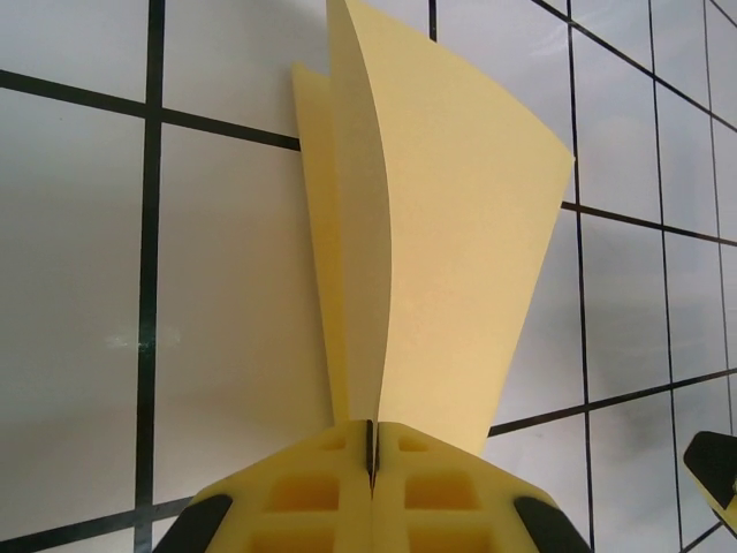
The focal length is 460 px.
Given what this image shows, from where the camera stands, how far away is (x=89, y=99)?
0.108 m

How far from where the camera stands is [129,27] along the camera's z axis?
0.114 meters

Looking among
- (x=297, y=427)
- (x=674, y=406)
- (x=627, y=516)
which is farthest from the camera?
(x=674, y=406)

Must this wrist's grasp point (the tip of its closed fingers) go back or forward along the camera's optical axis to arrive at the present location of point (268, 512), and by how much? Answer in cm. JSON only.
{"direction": "back", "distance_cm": 3.3}

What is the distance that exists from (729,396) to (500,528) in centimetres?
38.5

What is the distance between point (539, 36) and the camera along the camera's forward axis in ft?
0.724

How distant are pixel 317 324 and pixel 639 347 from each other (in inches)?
8.37

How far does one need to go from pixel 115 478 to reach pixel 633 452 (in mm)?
256

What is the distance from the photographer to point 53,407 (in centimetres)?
10.0

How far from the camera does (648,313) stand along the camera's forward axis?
27.1cm

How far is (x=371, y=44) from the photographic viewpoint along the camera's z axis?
89 mm

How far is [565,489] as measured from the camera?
210mm

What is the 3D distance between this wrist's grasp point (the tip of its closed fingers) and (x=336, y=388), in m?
0.047

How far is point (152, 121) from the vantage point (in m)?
0.116

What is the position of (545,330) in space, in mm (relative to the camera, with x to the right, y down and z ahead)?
(82, 23, 208)

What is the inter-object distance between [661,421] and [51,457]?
305 mm

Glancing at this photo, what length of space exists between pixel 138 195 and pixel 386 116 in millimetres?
65

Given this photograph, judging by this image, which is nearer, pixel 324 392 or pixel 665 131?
pixel 324 392

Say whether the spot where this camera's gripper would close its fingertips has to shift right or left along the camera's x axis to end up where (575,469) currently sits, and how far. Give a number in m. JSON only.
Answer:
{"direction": "right", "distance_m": 0.098}

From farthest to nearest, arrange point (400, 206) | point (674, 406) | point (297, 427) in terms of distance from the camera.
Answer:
point (674, 406)
point (297, 427)
point (400, 206)

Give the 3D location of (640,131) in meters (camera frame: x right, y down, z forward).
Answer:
(0.170, -0.091, 0.280)

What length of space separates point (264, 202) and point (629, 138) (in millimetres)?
240

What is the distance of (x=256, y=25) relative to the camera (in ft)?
0.440

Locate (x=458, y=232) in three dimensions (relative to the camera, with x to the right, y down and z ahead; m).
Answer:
(0.022, -0.011, 0.109)

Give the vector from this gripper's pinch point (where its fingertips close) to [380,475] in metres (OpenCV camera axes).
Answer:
(0.001, -0.004, -0.025)

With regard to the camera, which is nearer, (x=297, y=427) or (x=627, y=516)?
(x=297, y=427)

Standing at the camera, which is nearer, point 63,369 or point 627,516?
point 63,369
